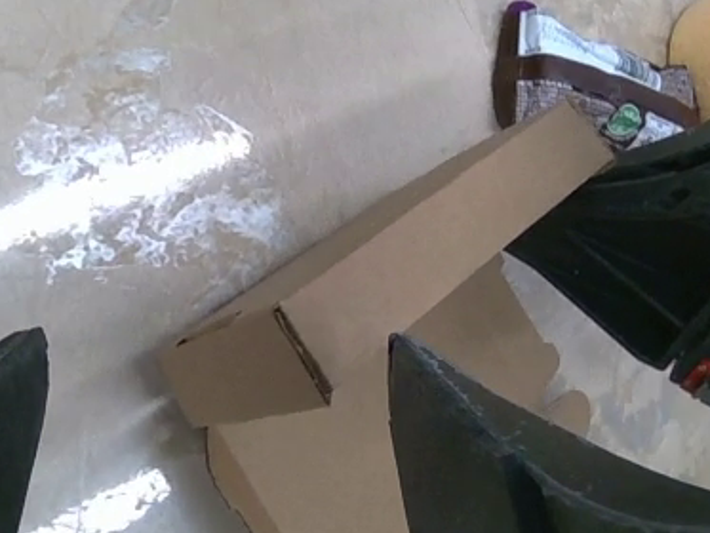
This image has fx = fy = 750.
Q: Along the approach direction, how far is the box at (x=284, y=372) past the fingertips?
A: Approx. 1.2 centimeters
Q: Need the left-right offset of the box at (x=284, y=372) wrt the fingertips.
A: 1.5 centimeters right
